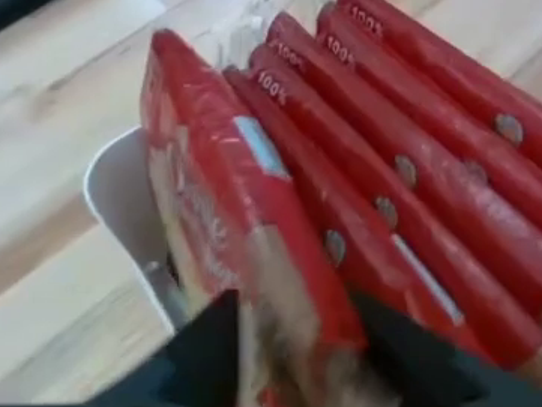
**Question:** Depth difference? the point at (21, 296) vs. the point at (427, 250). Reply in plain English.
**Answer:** The point at (21, 296) is farther from the camera than the point at (427, 250) by 15 cm.

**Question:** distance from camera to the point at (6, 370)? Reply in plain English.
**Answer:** By my estimate, the point at (6, 370) is 25 cm from the camera.

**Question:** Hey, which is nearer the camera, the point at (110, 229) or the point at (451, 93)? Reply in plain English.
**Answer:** The nearer to the camera, of the point at (110, 229) and the point at (451, 93), is the point at (451, 93).

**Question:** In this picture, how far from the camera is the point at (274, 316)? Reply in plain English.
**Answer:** The camera is separated from the point at (274, 316) by 10 cm.

